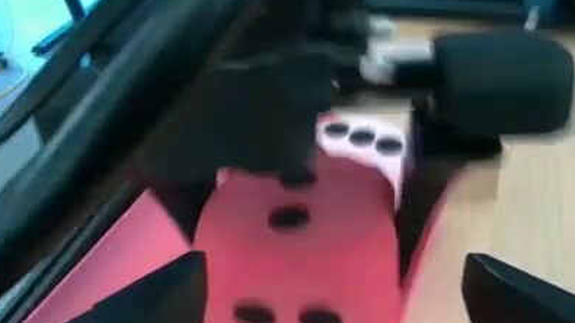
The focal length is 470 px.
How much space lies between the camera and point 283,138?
0.108 metres

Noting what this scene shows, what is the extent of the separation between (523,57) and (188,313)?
4.63 inches

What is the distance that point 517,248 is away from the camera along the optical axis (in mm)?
293

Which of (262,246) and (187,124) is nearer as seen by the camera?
(187,124)

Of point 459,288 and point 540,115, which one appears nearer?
point 540,115

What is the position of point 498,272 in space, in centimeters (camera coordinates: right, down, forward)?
(4.1, 2.2, 9.1)

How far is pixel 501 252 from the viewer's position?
294 millimetres

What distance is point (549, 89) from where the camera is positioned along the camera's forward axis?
0.448 ft

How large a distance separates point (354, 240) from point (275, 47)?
0.088 m

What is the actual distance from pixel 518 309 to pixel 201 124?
0.243 feet

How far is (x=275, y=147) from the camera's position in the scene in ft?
0.358

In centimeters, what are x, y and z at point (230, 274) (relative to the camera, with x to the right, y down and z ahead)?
(-2.1, 4.2, 17.4)

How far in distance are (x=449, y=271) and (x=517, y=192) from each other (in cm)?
7.8

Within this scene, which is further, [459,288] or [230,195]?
[459,288]

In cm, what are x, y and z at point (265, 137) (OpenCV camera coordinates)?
(-0.5, -0.5, 10.8)

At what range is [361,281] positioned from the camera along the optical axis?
0.169m

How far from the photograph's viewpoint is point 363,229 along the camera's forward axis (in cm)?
17.1

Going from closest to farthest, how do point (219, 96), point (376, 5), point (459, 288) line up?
point (219, 96)
point (459, 288)
point (376, 5)

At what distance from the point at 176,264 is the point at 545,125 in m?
0.115

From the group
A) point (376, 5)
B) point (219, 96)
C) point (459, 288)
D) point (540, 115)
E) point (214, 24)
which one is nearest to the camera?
point (214, 24)

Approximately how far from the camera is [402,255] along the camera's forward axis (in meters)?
0.179

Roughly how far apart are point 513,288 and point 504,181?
0.279 meters

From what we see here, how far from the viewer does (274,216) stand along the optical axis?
0.586ft
